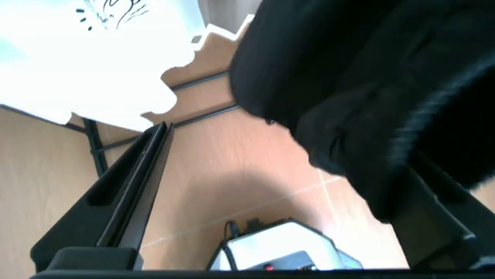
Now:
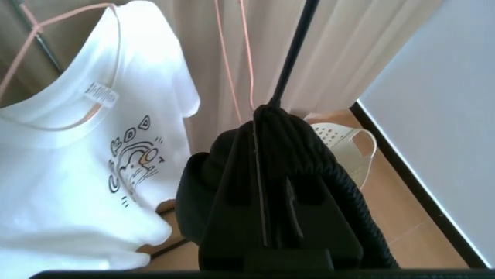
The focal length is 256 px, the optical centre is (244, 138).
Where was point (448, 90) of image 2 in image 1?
out of view
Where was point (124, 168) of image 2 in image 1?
out of view
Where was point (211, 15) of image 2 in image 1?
out of view
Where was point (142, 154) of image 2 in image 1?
out of view
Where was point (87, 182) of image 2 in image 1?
out of view
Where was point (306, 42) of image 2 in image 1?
out of view
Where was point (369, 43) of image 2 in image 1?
out of view
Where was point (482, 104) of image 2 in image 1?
out of view
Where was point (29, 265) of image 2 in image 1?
out of view
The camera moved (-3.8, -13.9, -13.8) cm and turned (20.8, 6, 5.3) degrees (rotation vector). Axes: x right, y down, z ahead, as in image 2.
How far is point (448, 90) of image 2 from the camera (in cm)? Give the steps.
Match in image 1: out of view, so can't triangulate
Depth ≈ 113.3 cm
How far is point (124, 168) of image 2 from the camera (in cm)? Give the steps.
Match in image 1: out of view, so can't triangulate
Depth ≈ 55.7 cm
